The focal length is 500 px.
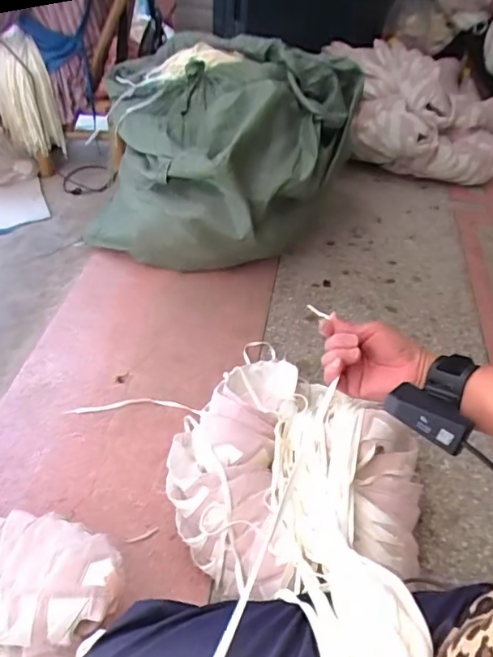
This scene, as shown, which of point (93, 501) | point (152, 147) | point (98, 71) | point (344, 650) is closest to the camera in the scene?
point (344, 650)

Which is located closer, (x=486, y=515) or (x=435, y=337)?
(x=486, y=515)

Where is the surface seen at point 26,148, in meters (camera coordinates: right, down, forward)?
(-0.707, -0.580, 1.622)

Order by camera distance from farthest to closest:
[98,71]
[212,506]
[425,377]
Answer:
[98,71] > [212,506] > [425,377]

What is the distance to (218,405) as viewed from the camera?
902 millimetres

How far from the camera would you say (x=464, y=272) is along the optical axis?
1.467 m

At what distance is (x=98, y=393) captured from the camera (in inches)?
42.63

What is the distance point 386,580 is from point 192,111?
43.43 inches

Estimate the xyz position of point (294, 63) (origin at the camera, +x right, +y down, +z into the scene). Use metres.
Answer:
(0.115, -0.629, 1.200)

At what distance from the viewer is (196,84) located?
1196mm

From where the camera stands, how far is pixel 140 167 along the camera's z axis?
120.4cm

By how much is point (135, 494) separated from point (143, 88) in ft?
3.153

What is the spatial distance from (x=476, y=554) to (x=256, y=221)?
810 mm

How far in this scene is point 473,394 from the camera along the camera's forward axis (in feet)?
1.417

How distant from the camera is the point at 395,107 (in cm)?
179.2

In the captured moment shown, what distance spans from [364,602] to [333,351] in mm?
220

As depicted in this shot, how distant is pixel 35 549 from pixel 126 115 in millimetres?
994

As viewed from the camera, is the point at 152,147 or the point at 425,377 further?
the point at 152,147

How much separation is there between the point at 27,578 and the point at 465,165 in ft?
5.783

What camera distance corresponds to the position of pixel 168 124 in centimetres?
117.2

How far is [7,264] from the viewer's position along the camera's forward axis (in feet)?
4.592

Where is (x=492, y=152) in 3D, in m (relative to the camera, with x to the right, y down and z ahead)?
(0.937, -0.668, 1.922)

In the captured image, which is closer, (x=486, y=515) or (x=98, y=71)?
(x=486, y=515)
